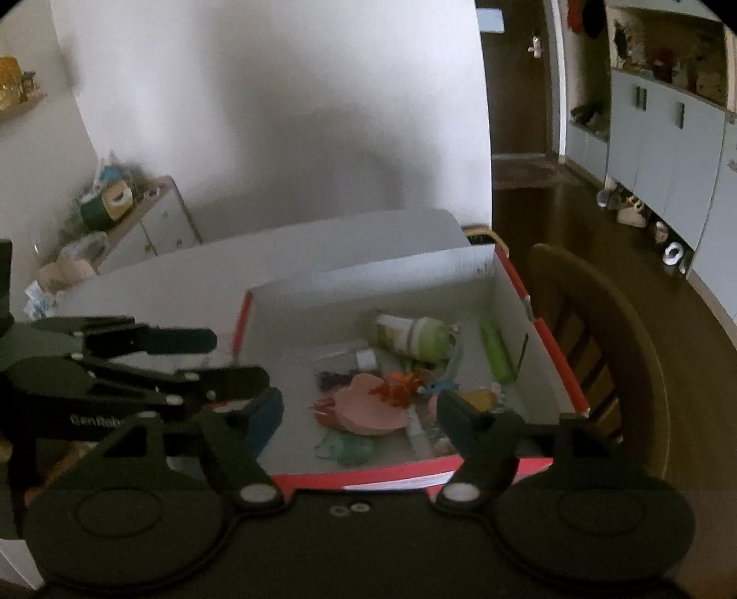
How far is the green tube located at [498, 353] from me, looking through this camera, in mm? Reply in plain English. Approximately 334 mm.
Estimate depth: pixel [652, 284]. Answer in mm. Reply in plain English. Close to 1242 mm.
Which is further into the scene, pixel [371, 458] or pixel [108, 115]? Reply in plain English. The farther one is pixel [108, 115].
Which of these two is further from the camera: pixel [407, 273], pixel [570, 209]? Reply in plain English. The more distant is pixel [570, 209].
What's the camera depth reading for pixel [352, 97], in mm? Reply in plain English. Its depth is about 958 mm.
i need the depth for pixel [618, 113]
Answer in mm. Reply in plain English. 1230 mm.
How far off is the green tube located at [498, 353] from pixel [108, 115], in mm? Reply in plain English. Estimated: 1466 mm.
